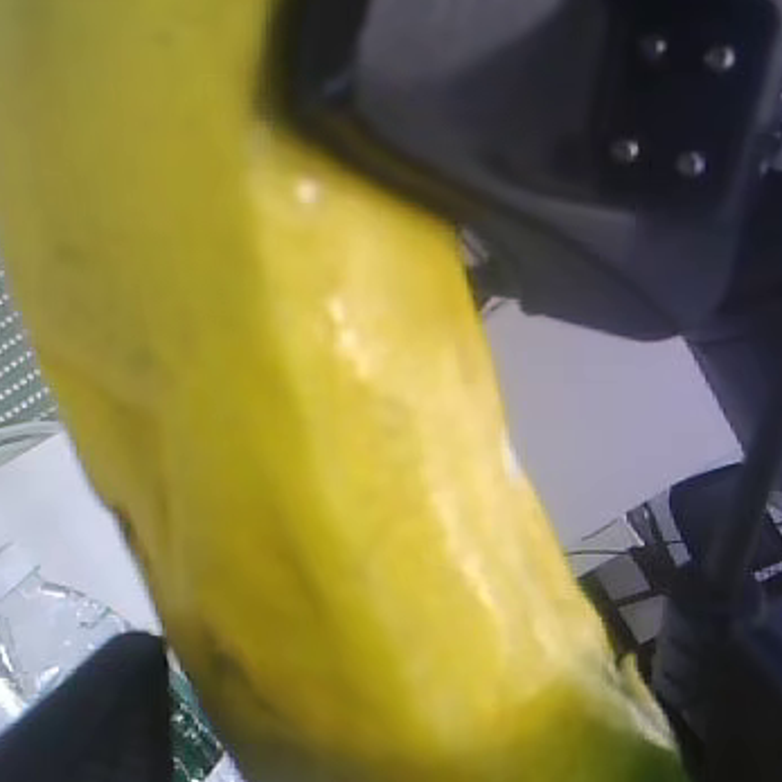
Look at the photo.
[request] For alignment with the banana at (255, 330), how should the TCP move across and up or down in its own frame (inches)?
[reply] 0.6 inches to the left / 1.9 inches up
